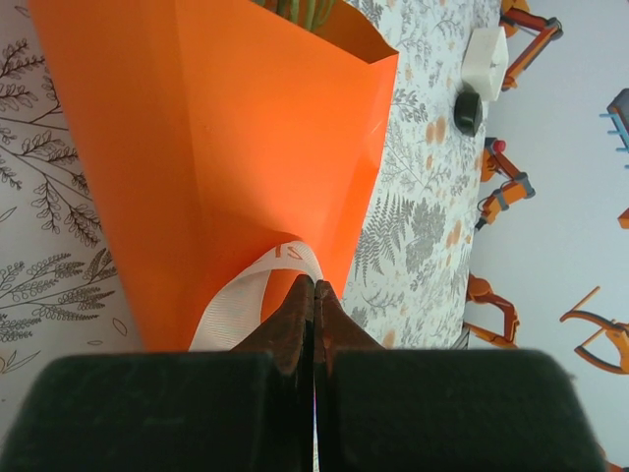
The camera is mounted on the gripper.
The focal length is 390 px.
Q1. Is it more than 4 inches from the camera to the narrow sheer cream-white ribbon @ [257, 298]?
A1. yes

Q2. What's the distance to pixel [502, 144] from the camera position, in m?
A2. 0.787 metres

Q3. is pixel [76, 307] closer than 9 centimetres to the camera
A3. no

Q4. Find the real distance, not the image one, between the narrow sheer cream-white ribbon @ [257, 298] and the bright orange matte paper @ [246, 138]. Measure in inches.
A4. 2.4 inches

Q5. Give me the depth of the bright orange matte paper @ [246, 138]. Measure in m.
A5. 0.129 metres

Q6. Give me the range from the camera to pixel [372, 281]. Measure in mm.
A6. 444 millimetres

